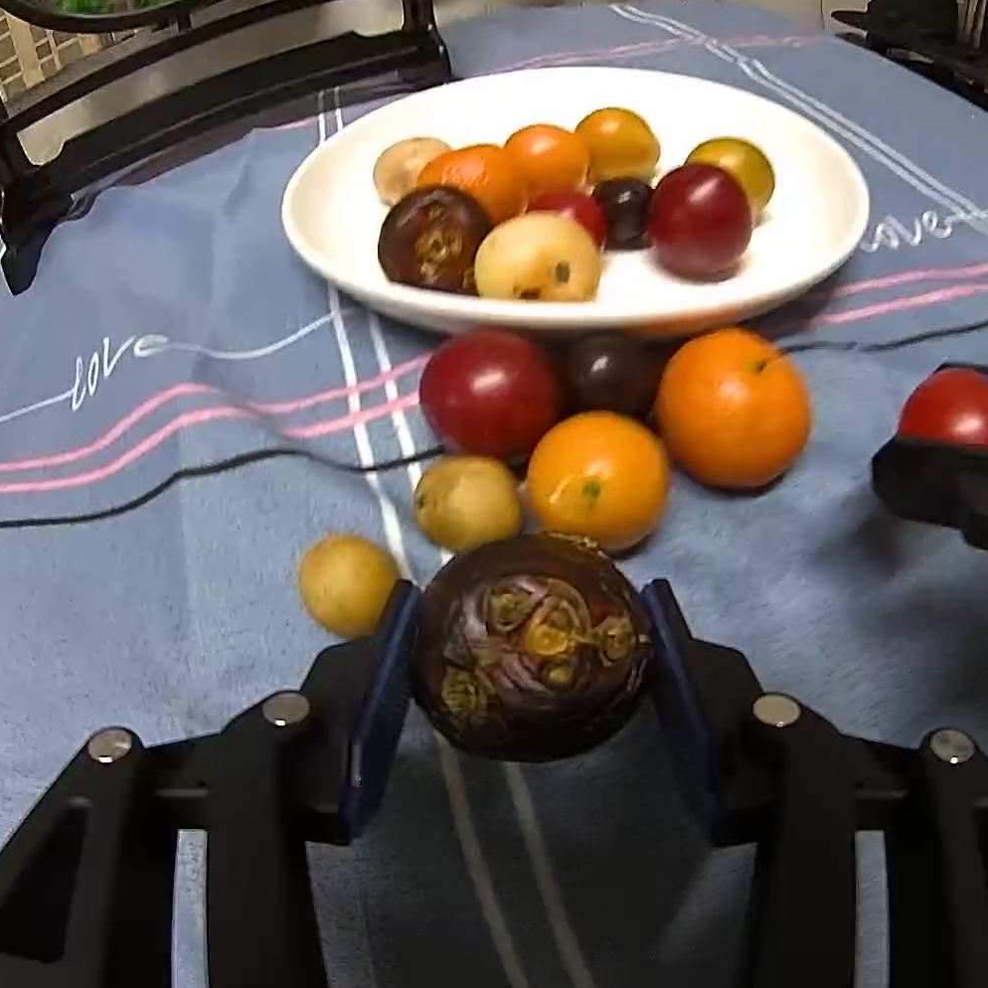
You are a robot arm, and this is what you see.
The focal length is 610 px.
To line the red tomato located at [953, 409] up horizontally with the dark mangosteen located at [531, 656] in the image, which way should it not slide, left or right?
a: left
b: right
Answer:
b
Two claims: the red tomato located at [953, 409] is to the left of the dark mangosteen located at [531, 656], or the red tomato located at [953, 409] is to the right of the dark mangosteen located at [531, 656], from the camera's view. Which direction appears in the true claim: right or left?
a: right
b: left
Answer:
a
